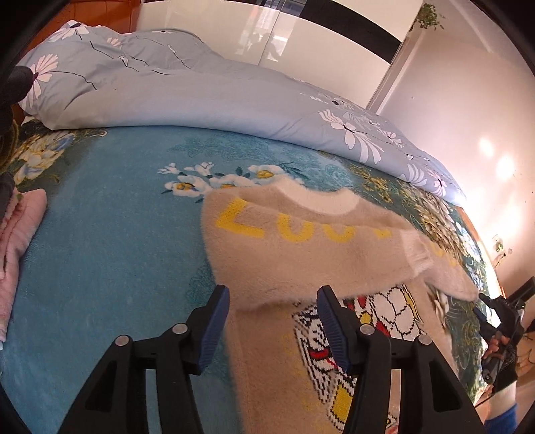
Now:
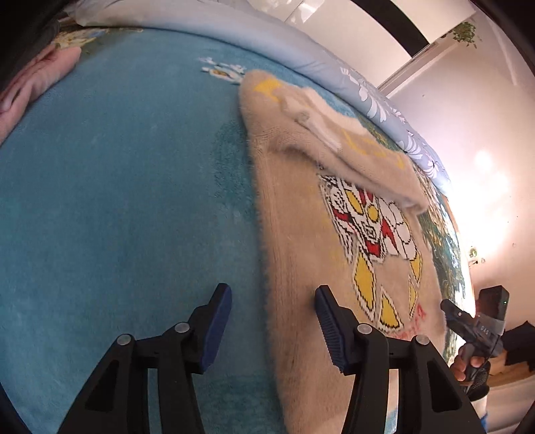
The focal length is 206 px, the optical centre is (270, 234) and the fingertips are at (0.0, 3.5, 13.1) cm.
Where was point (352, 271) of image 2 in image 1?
[328, 406]
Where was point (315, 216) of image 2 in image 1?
[287, 372]
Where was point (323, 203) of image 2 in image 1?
[298, 350]
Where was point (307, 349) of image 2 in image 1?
out of view
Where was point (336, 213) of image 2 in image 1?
[314, 354]
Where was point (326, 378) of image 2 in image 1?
out of view
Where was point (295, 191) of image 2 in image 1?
[267, 352]
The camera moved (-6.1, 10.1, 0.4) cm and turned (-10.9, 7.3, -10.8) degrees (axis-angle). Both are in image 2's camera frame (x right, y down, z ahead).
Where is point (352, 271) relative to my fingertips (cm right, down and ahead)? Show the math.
Match in image 1: (328, 406)
Lens distortion: large, but it mostly cancels out here
Corrected for the turn = (328, 406) rotated by (10.9, -7.3, 10.8) degrees = (270, 350)
Disparity in x = 270 − 352 = -82 px
Pixels from centre = 270 − 270 = 0 px
Depth = (focal length × move right − pixels from centre × move ahead) ÷ disparity = (206 × (-6.1) − 0 × 0.4) ÷ (-82) = (-1256.6 − 0) ÷ (-82) = -1256.6 ÷ (-82) = 15.3 cm
Right of the camera ≈ 6.6 cm
Down from the camera ≈ 3.0 cm
From the fingertips = (right, down, depth) − fingertips = (6.6, 3.0, 15.3) − (0.0, 3.5, 13.1) = (6.6, -0.5, 2.2) cm
Between the fingers? no
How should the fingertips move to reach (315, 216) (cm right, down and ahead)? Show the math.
Match in image 1: (287, 372)
Lens distortion: too large to triangulate
Estimated depth ≈ 16.6 cm
Right of the camera = (x − centre x) × depth ÷ focal length = (315 − 270) × 16.6 ÷ 206 = 3.6 cm
Down from the camera = (y − centre y) × depth ÷ focal length = (216 − 234) × 16.6 ÷ 206 = -1.5 cm
From the fingertips = (right, down, depth) − fingertips = (3.6, -1.5, 16.6) − (0.0, 3.5, 13.1) = (3.6, -5.0, 3.5) cm
Between the fingers? no
